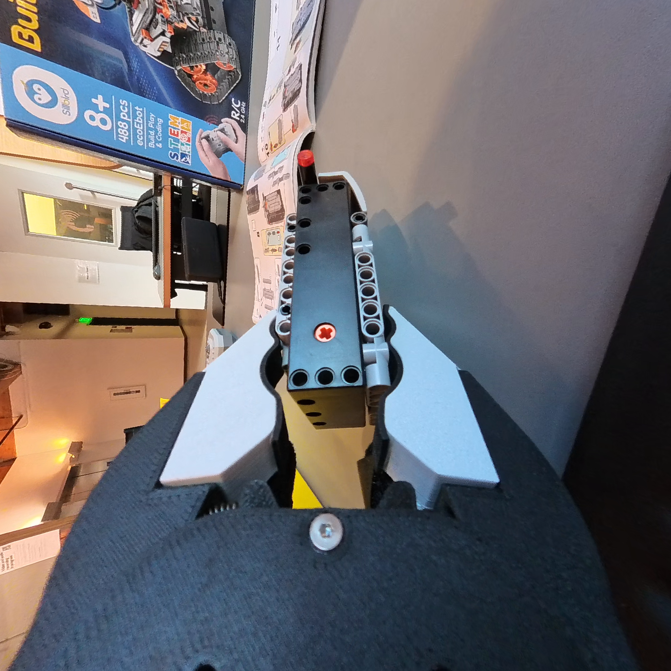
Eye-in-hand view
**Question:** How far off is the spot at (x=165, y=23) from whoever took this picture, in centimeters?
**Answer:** 30.3 centimeters or so.

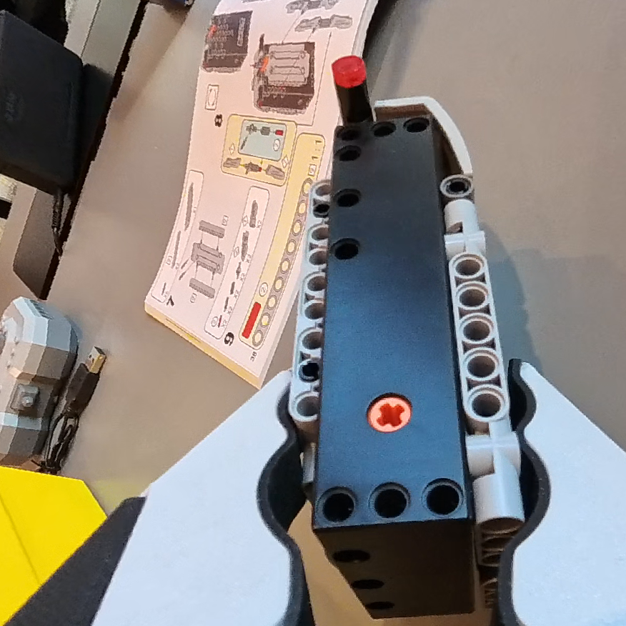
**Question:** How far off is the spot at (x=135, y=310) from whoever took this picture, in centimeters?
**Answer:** 36.2 centimeters or so.

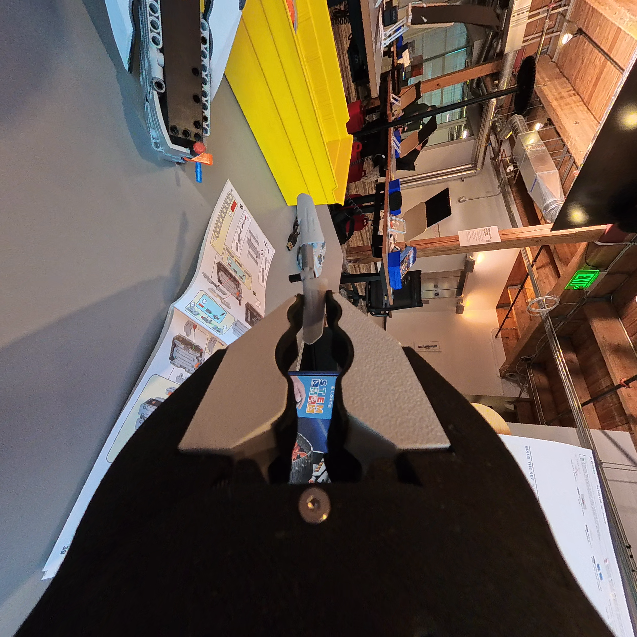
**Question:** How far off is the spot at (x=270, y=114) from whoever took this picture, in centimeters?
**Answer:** 35.2 centimeters or so.

